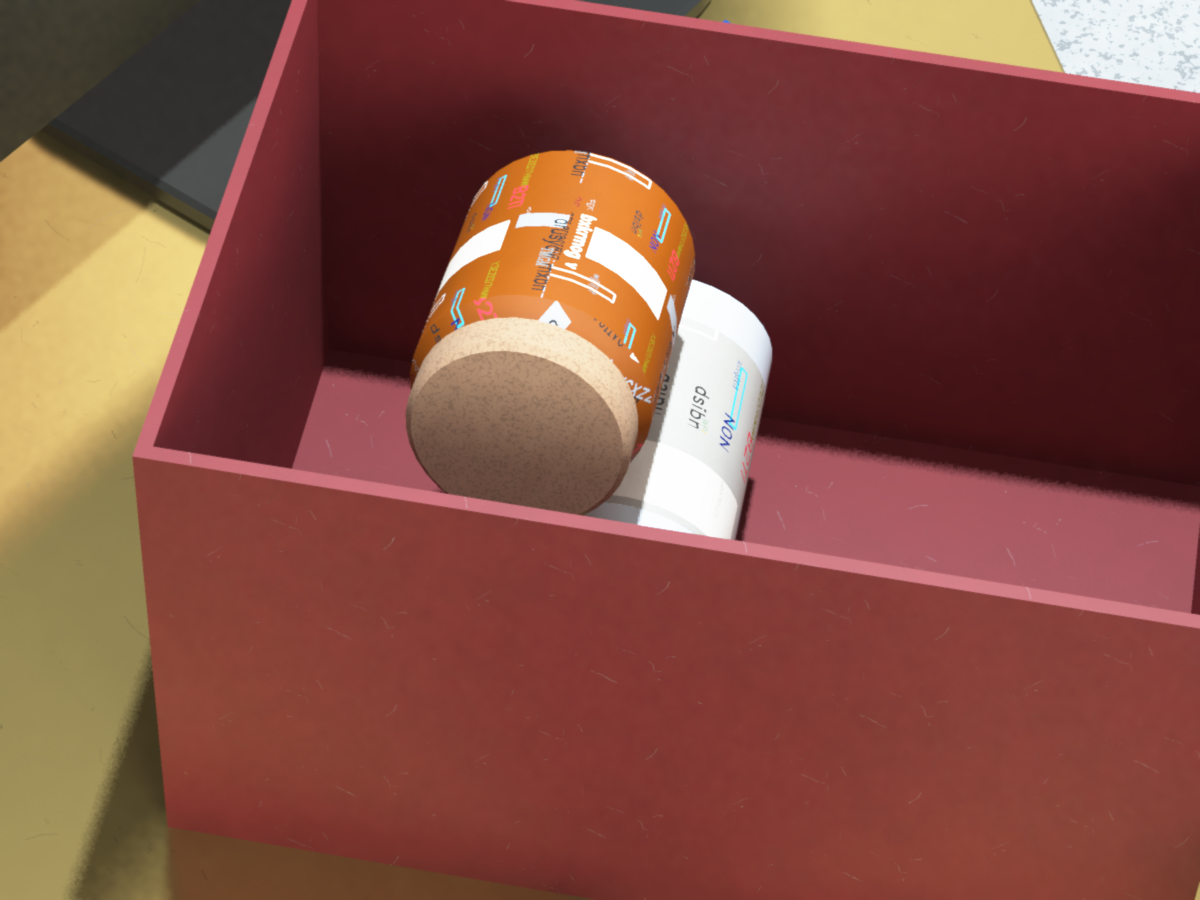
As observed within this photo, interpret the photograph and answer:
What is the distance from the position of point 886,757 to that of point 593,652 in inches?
3.41

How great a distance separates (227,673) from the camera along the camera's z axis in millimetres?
1046

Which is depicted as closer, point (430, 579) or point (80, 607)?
point (430, 579)

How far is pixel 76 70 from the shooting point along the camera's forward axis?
1176 mm

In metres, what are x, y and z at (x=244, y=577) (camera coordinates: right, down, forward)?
(-0.097, 0.035, 1.011)

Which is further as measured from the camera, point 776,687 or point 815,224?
point 815,224

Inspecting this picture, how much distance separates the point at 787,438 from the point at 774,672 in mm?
224

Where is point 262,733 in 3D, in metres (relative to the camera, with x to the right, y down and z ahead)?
(-0.097, 0.081, 1.064)

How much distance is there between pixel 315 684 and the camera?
3.418 feet

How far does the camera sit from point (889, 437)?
47.86 inches

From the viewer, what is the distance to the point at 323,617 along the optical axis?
1018 mm

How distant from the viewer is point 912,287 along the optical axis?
1161 millimetres

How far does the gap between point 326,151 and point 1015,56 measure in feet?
0.984

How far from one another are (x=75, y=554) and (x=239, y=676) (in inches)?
5.86

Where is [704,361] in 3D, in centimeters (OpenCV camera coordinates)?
(3.2, -2.7, 112.3)

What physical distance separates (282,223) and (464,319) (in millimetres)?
105

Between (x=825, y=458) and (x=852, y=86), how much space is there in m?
0.154

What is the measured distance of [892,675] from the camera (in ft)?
3.255

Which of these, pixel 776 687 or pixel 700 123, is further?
pixel 700 123

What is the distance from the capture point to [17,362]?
4.031 feet

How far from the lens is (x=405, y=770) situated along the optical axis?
41.94 inches
